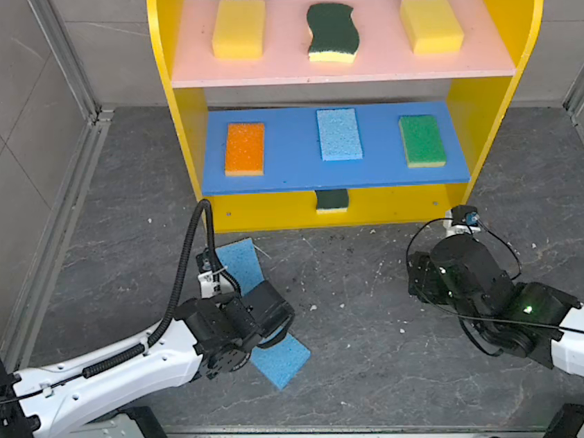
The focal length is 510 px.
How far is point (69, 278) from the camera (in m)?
0.956
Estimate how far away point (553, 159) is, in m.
1.136
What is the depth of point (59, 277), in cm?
95.6
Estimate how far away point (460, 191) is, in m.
0.954
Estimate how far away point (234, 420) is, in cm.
79.7
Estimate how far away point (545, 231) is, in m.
1.019
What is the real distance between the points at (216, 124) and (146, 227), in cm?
25.3
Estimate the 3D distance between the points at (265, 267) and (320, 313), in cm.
13.5
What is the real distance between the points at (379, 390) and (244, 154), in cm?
46.3
